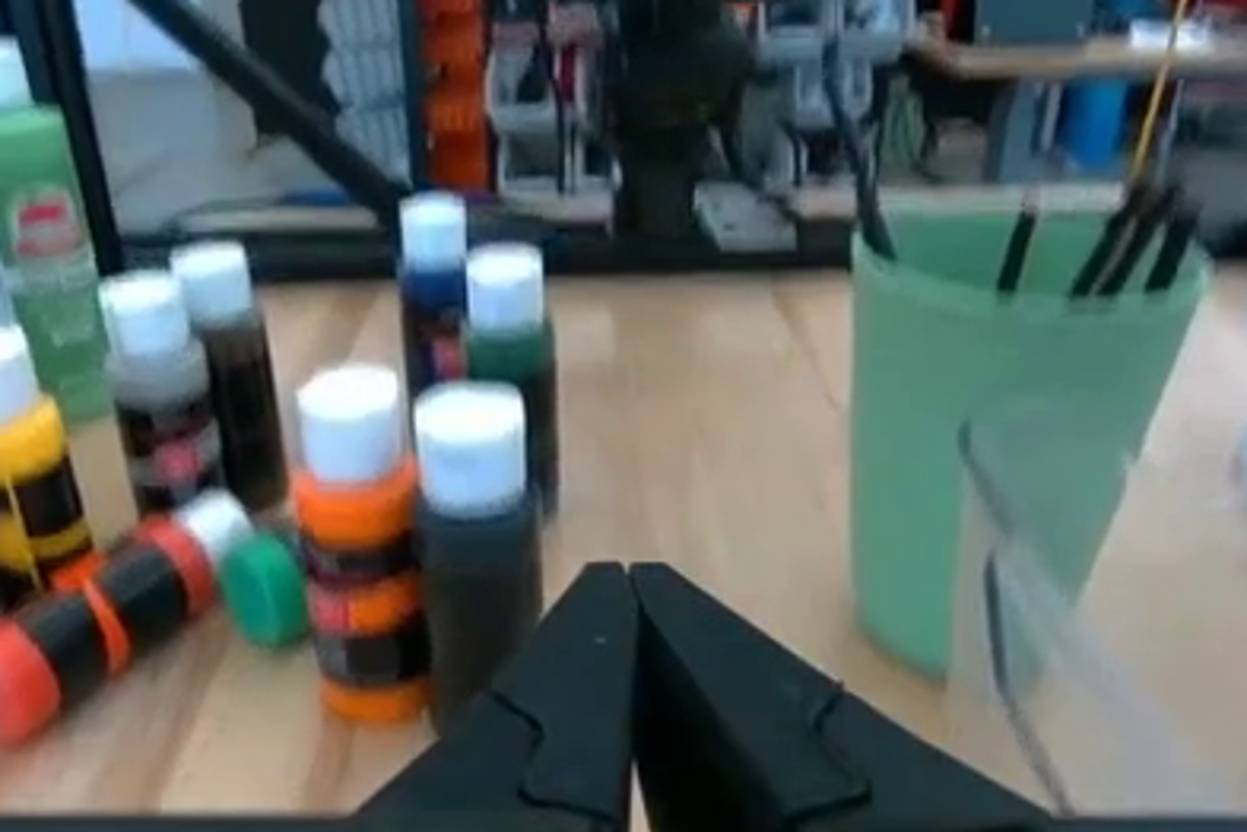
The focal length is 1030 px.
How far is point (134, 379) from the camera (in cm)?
34.0
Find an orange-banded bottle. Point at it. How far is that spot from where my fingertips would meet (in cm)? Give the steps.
Where the fingertips would meet: pixel (622, 603), depth ≈ 10.9 cm
Orange-banded bottle: pixel (360, 474), depth ≈ 26.1 cm
Forward = object depth − fingertip depth = 26.1 − 10.9 = 15.2 cm
Right of the fingertips ≈ -5.2 cm
Down from the fingertips ≈ -0.7 cm
Total distance = √(forward² + right² + down²) = √(15.2² + (-5.2)² + (-0.7)²) = 16.1 cm
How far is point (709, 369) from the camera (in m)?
0.505
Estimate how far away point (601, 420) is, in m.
0.463
